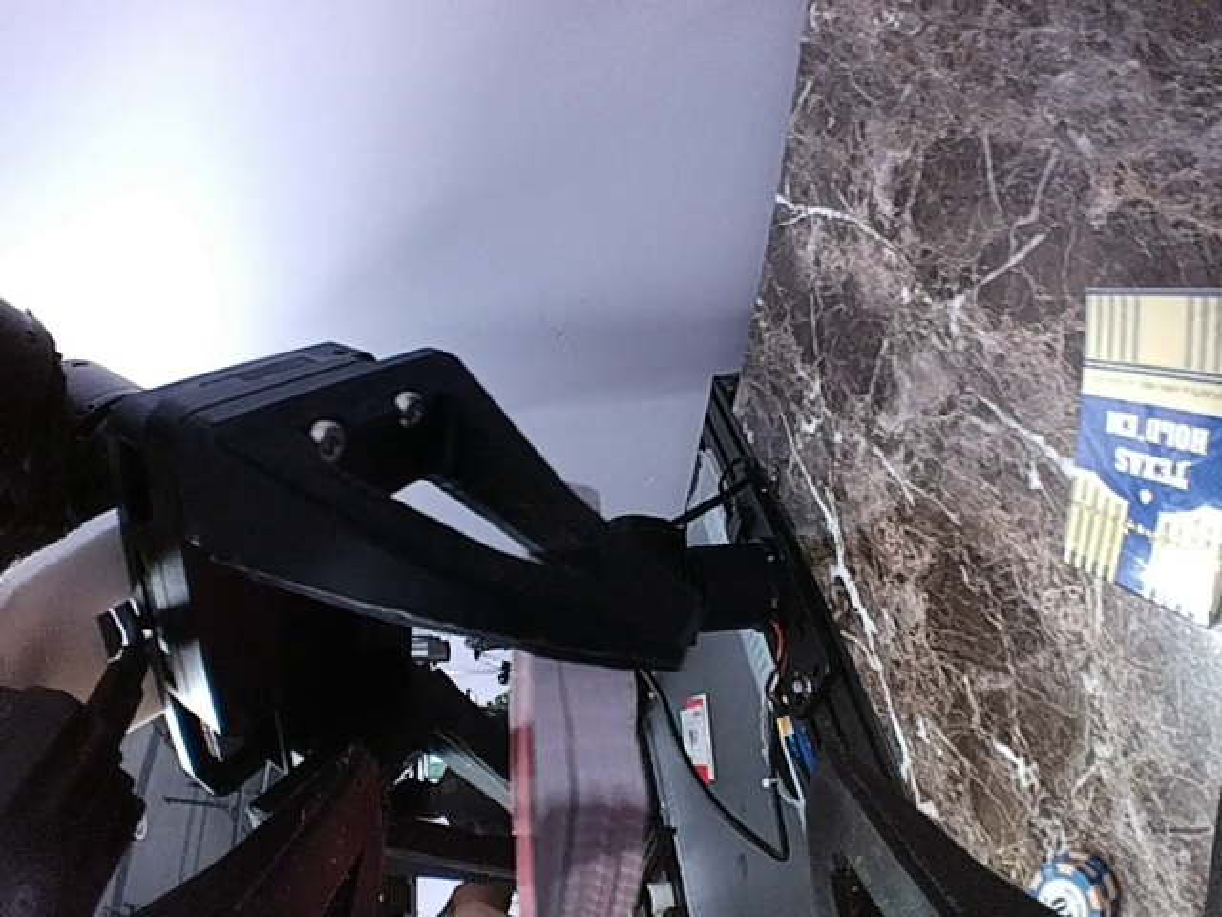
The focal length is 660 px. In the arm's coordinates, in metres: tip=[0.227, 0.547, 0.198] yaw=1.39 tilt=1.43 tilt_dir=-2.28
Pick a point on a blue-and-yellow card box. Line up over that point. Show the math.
Blue-and-yellow card box: pixel (1142, 530)
Where the gripper would land: (595, 791)
Offset right in the picture ≈ -0.022 m (as if seen from straight overhead; perspective puts the point's pixel right of the landing spot)
Offset up in the picture ≈ 0.034 m
Picture right, in the arm's axes = (cos(yaw), sin(yaw)) = (cos(1.39), sin(1.39)) = (0.180, 0.984)
Picture up, in the arm's axes = (-sin(yaw), cos(yaw)) = (-0.984, 0.180)
Move = offset right * picture right + offset up * picture up = -0.022 * (0.180, 0.984) + 0.034 * (-0.984, 0.180) = (-0.037, -0.016) m
Goal = tip + move = (0.227, 0.547) + (-0.037, -0.016) = (0.190, 0.531) m
Distance to move = sqrt((-0.037)^2 + (-0.016)^2) = 0.040 m
Already lined up (within 0.02 m)? 0.040 >= 0.02, so no
